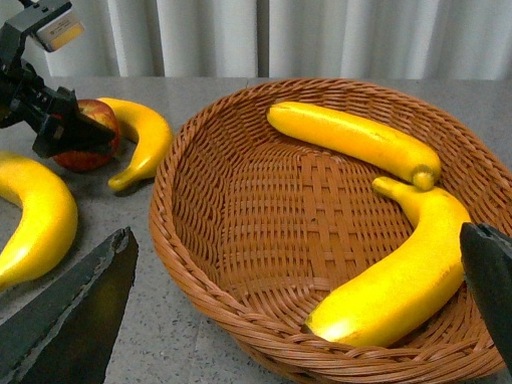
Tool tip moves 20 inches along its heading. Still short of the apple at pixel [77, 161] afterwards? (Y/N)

N.

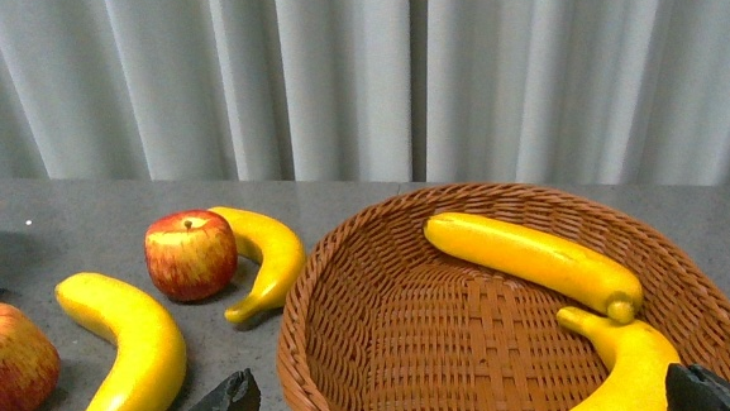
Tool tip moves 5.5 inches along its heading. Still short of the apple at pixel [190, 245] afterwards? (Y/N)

Y.

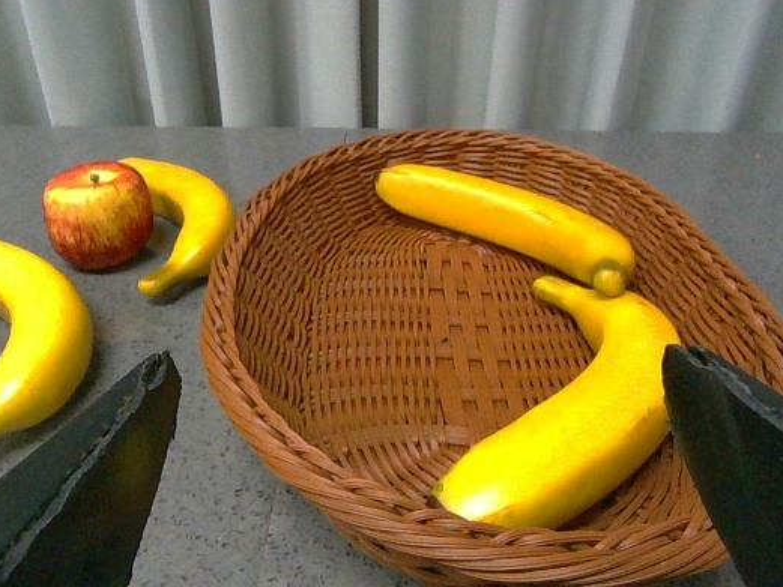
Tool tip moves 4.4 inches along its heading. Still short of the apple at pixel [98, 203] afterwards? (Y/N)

Y.

